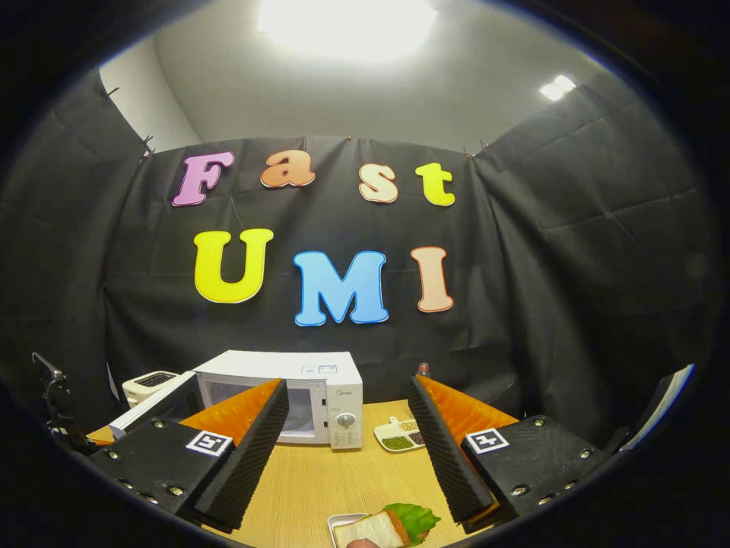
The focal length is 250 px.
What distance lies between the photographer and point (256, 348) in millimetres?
764

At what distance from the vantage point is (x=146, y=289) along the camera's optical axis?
27.32 inches

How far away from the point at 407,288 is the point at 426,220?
0.36 meters

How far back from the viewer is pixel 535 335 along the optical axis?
2.600 feet

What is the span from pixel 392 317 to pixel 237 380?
0.61 m

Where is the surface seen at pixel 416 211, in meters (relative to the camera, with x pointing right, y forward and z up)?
(0.230, 1.030, 0.315)

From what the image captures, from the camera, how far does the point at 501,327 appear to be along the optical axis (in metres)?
0.94

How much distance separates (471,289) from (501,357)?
1.247ft

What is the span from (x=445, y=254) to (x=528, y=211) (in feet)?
1.49

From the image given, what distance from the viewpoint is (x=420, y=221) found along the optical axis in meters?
1.02

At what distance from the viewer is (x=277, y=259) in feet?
2.79

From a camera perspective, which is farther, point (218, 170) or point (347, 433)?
point (218, 170)

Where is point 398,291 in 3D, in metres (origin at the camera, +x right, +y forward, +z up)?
(0.128, 0.926, -0.078)

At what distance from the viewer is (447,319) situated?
93.6cm

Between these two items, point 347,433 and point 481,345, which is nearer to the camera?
point 347,433

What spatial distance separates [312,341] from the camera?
2.675 feet

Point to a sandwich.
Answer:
[382, 527]

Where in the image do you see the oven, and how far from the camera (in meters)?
[314, 380], 0.475 meters

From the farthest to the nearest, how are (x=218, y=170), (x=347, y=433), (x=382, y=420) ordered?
(x=218, y=170), (x=382, y=420), (x=347, y=433)
